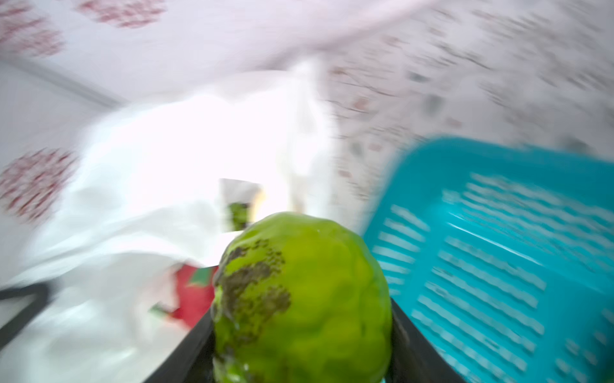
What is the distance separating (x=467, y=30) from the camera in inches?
10.40

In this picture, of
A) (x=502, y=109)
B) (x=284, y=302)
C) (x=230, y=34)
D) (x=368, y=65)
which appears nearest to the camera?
(x=284, y=302)

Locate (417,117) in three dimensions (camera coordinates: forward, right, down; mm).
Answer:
(270, 137, -86)

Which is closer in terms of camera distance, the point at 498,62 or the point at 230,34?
the point at 498,62

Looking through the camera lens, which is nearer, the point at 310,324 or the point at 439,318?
the point at 310,324

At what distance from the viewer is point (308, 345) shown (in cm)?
6.3

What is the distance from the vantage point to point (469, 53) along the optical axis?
0.26m

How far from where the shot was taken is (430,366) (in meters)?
0.06

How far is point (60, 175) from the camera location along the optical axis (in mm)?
536

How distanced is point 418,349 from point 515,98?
0.27 metres

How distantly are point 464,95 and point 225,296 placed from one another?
30.3 cm

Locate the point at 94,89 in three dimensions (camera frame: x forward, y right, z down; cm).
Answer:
(59.7, -59.9, -26.8)

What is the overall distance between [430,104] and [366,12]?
7.36 inches

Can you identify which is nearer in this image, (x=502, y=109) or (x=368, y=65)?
(x=502, y=109)

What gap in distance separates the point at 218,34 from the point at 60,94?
0.48m

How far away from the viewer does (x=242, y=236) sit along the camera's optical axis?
8.0 centimetres

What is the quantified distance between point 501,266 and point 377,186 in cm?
13.5

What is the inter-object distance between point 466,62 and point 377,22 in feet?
0.53

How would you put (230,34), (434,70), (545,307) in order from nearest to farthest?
(545,307), (434,70), (230,34)

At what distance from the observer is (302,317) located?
2.50 inches

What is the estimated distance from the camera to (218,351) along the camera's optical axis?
6.7cm

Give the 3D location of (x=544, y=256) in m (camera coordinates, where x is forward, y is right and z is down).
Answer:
(0.182, 0.197, 0.050)

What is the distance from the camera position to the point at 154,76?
539 millimetres
